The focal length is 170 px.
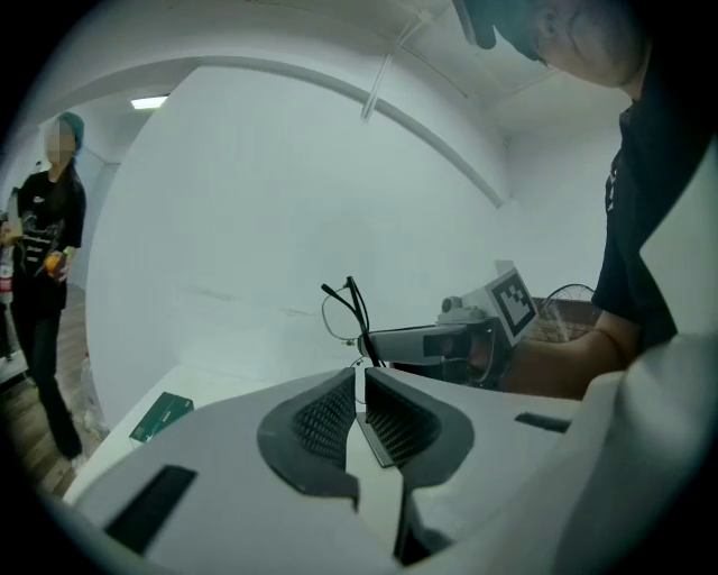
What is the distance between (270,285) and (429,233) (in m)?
0.77

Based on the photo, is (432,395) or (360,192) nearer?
(432,395)

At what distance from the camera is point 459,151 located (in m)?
0.84

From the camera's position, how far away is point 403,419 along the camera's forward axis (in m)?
0.07

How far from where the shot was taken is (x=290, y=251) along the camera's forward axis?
0.57m

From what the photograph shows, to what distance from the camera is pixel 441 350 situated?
14.1cm

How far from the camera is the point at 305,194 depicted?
0.58 m

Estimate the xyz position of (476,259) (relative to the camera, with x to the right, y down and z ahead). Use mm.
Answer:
(781, -177, 1005)

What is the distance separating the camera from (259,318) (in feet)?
1.76

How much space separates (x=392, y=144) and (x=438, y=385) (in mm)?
1018

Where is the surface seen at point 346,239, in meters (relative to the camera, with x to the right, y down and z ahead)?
(-0.055, -0.183, 0.650)

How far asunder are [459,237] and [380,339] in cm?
102.5

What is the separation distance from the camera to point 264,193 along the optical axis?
0.52 metres

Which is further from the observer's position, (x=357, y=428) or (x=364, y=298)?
(x=364, y=298)

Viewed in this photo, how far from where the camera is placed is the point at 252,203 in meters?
0.51

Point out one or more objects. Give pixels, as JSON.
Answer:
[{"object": "person", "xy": [39, 258]}, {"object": "glasses", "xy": [344, 311]}, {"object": "green box", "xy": [162, 414]}]

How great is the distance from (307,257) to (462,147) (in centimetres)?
125.9
